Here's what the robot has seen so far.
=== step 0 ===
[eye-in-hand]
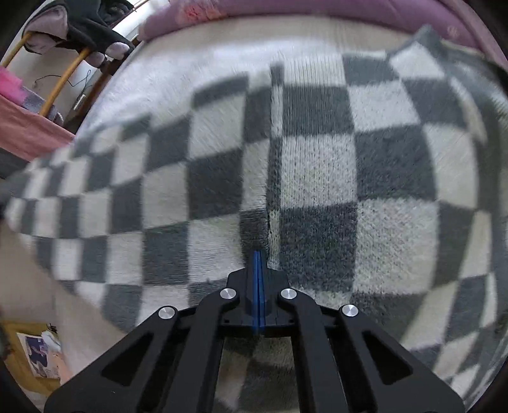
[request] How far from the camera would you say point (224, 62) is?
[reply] The camera is 17.3 centimeters from point (224, 62).
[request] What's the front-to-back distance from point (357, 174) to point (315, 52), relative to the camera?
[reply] Point (315, 52) sits 4.0 centimeters further back.
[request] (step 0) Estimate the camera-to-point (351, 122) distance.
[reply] The depth is 11.4 centimeters.
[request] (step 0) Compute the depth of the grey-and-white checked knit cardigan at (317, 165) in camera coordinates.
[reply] 11.5 centimeters or so.
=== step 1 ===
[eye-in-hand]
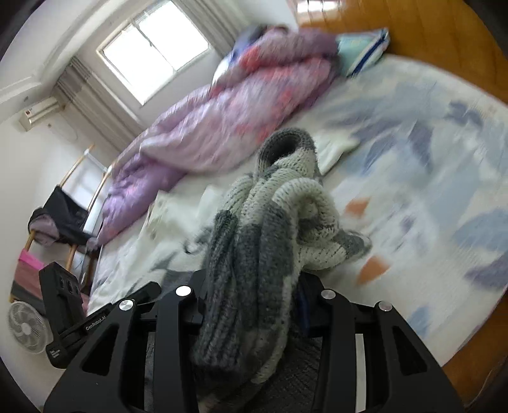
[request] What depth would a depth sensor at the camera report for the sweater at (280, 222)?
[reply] About 7.6 centimeters from the camera.
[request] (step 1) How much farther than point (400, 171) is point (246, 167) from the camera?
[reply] 33.1 centimeters farther.
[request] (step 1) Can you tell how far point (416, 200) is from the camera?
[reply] Point (416, 200) sits about 27.3 centimeters away.
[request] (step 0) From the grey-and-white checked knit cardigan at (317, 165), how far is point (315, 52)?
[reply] They're about 13.8 centimeters apart.
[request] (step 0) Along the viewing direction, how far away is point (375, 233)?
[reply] Maybe 9.5 centimeters.
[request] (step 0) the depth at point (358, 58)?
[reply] The camera is 13.0 centimeters from point (358, 58).
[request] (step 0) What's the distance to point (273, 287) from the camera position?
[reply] About 8.5 centimeters.
